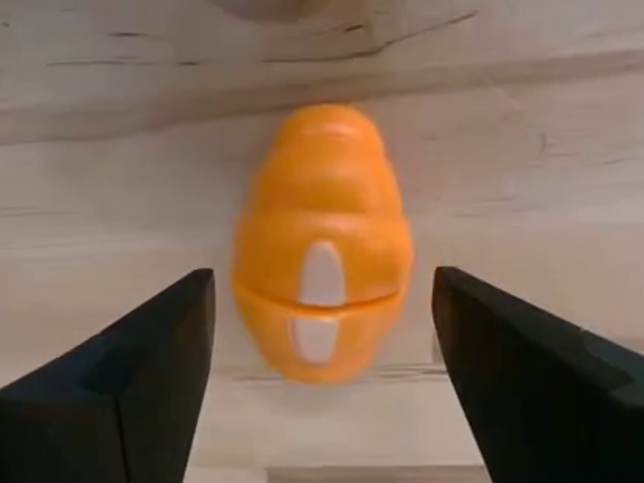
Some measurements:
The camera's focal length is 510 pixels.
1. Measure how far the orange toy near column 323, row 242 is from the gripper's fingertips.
Approx. 1.2 centimeters
